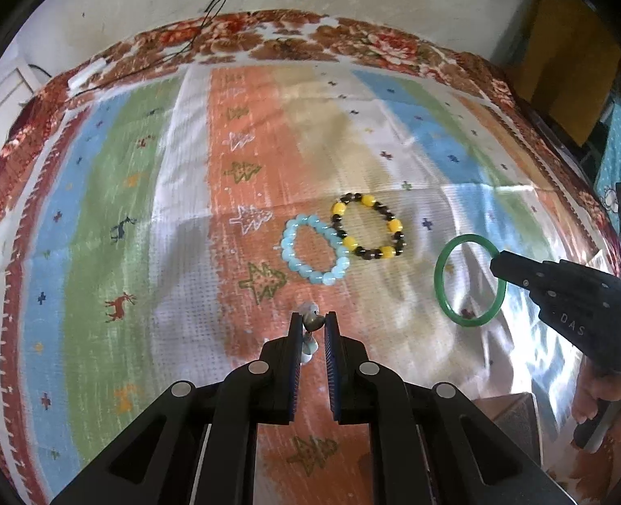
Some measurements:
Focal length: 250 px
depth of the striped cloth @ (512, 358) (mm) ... 193
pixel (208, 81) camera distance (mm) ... 365
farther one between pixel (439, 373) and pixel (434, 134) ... pixel (434, 134)
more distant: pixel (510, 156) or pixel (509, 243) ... pixel (510, 156)
